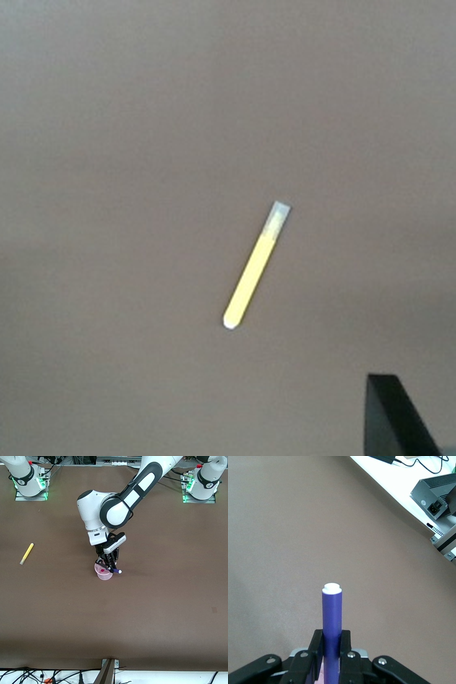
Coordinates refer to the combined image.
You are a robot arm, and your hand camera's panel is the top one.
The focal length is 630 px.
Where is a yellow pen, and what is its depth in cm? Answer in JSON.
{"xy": [255, 266], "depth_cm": 60.3}
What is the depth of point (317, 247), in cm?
60.4
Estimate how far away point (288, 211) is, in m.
0.60
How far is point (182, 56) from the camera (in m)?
0.58
